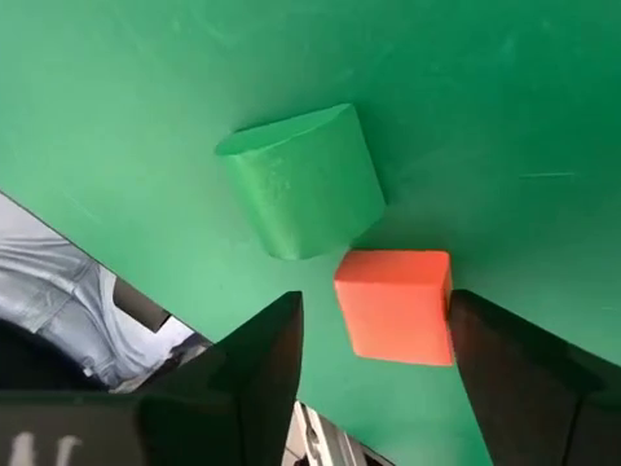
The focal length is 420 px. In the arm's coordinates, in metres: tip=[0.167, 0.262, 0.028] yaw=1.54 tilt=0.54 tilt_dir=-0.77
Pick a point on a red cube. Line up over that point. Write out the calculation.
Red cube: pixel (396, 307)
Going straight down, the gripper lands at: (375, 304)
Error right in the picture ≈ 0.005 m
Error up in the picture ≈ 0.000 m
Picture right, in the arm's axes = (cos(yaw), sin(yaw)) = (cos(1.54), sin(1.54)) = (0.031, 1.000)
Picture up, in the arm's axes = (-sin(yaw), cos(yaw)) = (-1.000, 0.031)
Move = error right * picture right + error up * picture up = 0.005 * (0.031, 1.000) + 0.000 * (-1.000, 0.031) = (0.000, 0.005) m
Goal = tip + move = (0.167, 0.262) + (0.000, 0.005) = (0.167, 0.267) m
Length of the move = sqrt(0.000^2 + 0.005^2) = 0.005 m
Already lined up (within 0.02 m)? 0.005 < 0.02, so yes
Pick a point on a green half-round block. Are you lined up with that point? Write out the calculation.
Green half-round block: pixel (304, 180)
Going straight down, the gripper lands at: (375, 304)
Error right in the picture ≈ -0.016 m
Error up in the picture ≈ 0.038 m
Picture right, in the arm's axes = (cos(yaw), sin(yaw)) = (cos(1.54), sin(1.54)) = (0.031, 1.000)
Picture up, in the arm's axes = (-sin(yaw), cos(yaw)) = (-1.000, 0.031)
Move = error right * picture right + error up * picture up = -0.016 * (0.031, 1.000) + 0.038 * (-1.000, 0.031) = (-0.038, -0.015) m
Goal = tip + move = (0.167, 0.262) + (-0.038, -0.015) = (0.129, 0.247) m
Length of the move = sqrt((-0.038)^2 + (-0.015)^2) = 0.041 m
Lined up (within 0.02 m)? 0.041 >= 0.02, so no
